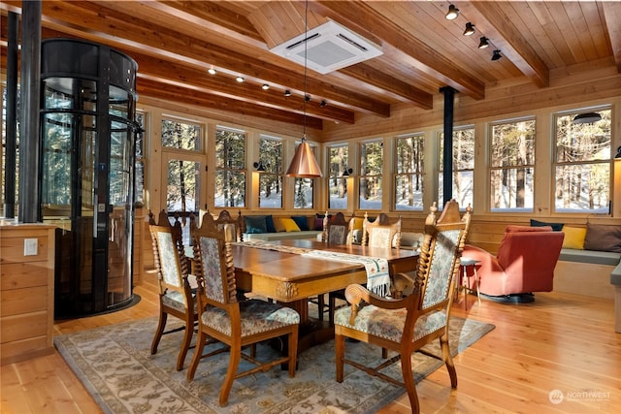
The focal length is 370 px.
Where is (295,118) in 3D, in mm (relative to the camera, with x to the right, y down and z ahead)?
(-336, -1972, 8172)

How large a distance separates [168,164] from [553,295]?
6.10 m

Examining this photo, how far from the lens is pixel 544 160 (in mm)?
5621

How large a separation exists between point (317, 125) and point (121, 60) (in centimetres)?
545

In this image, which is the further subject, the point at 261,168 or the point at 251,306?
the point at 261,168

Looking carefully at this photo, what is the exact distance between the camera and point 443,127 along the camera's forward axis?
252 inches

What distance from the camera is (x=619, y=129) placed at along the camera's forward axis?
5051 mm

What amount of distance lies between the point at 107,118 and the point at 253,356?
2.75 metres

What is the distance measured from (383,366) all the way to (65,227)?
10.7 feet

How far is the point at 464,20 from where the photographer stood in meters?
4.01

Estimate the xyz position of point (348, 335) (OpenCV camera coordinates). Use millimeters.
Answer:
(227, 763, 2164)

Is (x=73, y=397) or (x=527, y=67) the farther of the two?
(x=527, y=67)

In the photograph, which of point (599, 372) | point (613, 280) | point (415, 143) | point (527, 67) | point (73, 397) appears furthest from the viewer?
point (415, 143)

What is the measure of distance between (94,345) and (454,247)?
2.68 m

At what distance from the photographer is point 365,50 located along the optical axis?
366 centimetres

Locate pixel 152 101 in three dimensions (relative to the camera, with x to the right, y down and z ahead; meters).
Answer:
(-2.62, -1.76, 6.07)

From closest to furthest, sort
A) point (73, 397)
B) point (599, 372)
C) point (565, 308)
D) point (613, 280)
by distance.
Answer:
point (73, 397) → point (599, 372) → point (613, 280) → point (565, 308)

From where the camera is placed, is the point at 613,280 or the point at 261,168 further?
the point at 261,168

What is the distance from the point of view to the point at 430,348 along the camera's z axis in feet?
9.20

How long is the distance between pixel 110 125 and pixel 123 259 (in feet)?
4.59

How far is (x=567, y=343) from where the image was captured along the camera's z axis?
116 inches

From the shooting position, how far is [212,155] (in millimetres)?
6883

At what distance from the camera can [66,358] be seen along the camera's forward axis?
2553 millimetres
